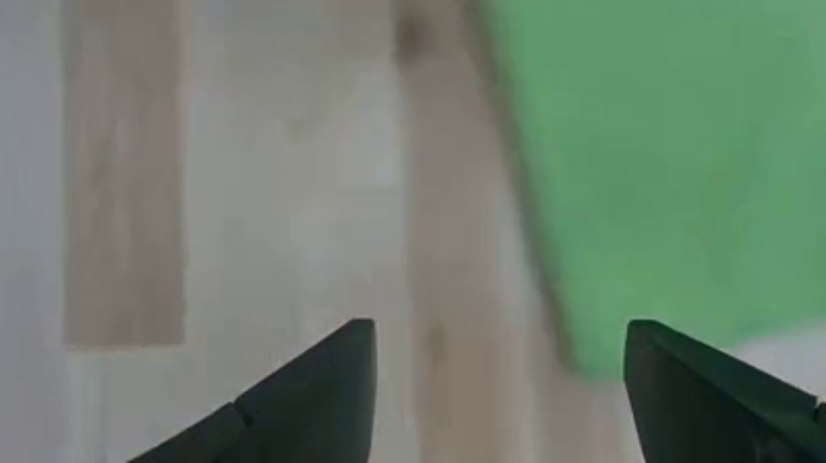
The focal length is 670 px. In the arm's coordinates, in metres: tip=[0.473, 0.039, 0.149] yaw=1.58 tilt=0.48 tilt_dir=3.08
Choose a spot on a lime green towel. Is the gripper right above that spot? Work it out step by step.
Lime green towel: at (775, 177)
Going straight down, the gripper lands at: (452, 321)
Offset right in the image ~ 0.135 m
Offset up in the image ~ 0.060 m
Image right, in the arm's axes = (cos(yaw), sin(yaw)) = (cos(1.58), sin(1.58)) = (-0.009, 1.000)
Image up, in the arm's axes = (-sin(yaw), cos(yaw)) = (-1.000, -0.009)
Move = offset right * image right + offset up * image up = 0.135 * (-0.009, 1.000) + 0.060 * (-1.000, -0.009) = (-0.061, 0.134) m
Goal = tip + move = (0.473, 0.039) + (-0.061, 0.134) = (0.412, 0.173) m
Length of the move = sqrt((-0.061)**2 + 0.134**2) = 0.147 m
Lined up (within 0.02 m)? 0.147 >= 0.02, so no
